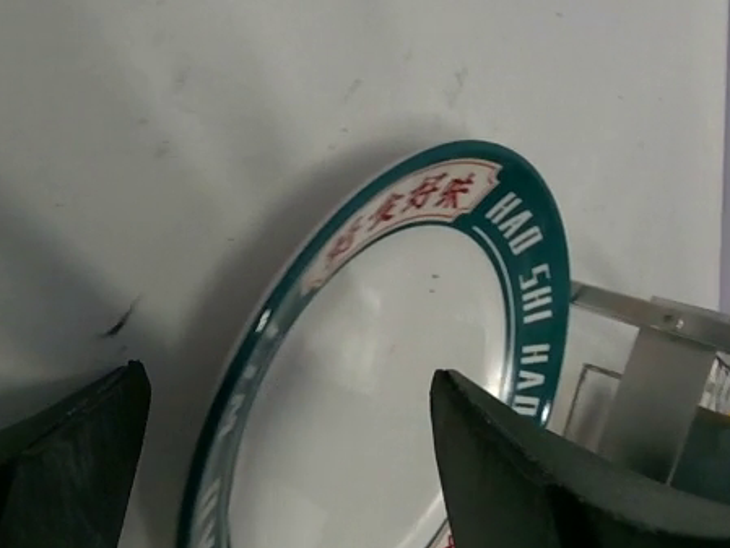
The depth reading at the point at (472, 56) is 21.8 centimetres.
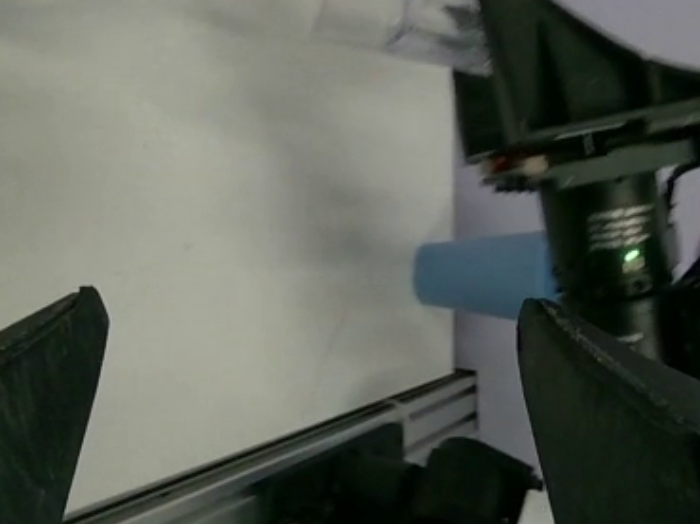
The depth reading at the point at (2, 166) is 34.6 centimetres.
